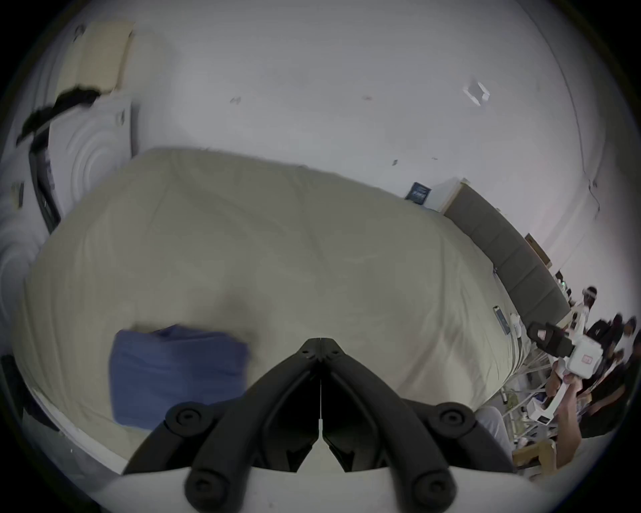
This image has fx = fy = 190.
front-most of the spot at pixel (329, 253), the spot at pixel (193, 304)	spot at pixel (193, 304)
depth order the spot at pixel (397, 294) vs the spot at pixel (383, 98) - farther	spot at pixel (383, 98)
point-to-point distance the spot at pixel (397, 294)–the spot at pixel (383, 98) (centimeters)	100.1
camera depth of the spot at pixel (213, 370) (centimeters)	20.9
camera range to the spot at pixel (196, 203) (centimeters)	46.0
